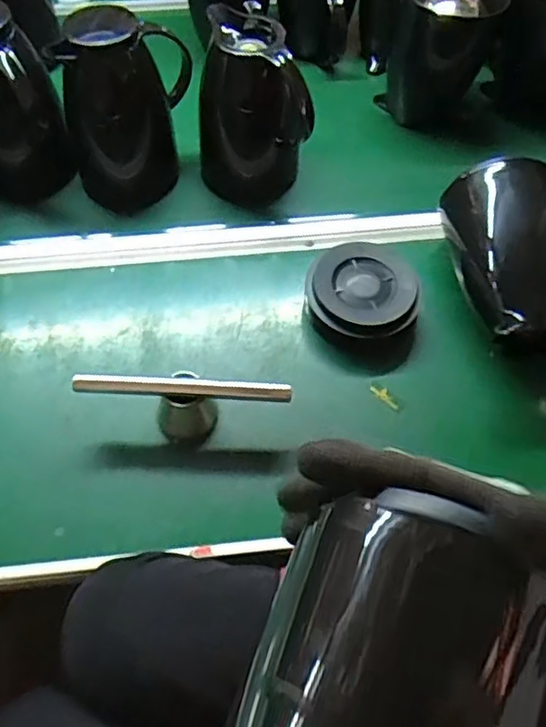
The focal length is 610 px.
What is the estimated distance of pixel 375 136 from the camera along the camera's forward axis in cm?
81.1

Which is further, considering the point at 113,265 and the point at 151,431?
the point at 113,265

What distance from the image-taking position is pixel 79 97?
0.652 meters

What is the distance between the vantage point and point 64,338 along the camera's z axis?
652 millimetres

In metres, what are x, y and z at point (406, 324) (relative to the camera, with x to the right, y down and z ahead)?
(0.137, -0.042, 0.638)

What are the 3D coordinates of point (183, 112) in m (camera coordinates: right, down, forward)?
(-0.123, -0.343, 0.796)

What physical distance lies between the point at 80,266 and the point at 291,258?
0.254m

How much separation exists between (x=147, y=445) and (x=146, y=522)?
0.236 ft

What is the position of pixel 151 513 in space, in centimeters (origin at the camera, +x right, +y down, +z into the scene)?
(-11.2, 13.6, 57.5)

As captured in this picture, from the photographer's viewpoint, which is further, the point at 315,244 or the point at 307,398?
the point at 315,244

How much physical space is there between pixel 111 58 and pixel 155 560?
0.506 meters

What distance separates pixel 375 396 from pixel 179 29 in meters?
0.655

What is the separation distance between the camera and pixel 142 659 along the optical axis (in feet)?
1.599

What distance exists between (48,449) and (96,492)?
0.218ft

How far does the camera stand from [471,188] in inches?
26.52

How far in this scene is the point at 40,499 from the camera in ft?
1.890

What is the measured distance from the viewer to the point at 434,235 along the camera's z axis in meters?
0.746

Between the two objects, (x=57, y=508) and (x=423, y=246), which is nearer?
(x=57, y=508)

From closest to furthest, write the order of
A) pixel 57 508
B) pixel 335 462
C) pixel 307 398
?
pixel 335 462 < pixel 57 508 < pixel 307 398

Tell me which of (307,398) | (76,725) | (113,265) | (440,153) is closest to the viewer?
(76,725)

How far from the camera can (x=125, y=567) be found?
1.726 ft

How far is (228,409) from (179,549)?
139 millimetres

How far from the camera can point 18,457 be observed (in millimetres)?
591
